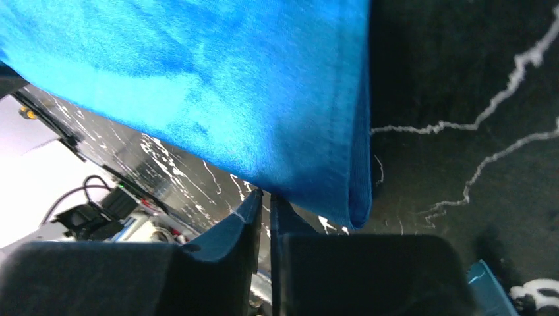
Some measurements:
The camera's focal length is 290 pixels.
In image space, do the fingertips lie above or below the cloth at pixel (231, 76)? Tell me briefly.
The fingertips appear below the cloth at pixel (231, 76) in the image.
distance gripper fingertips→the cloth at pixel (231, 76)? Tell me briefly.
The cloth sits 2.7 in from the gripper's fingertips.
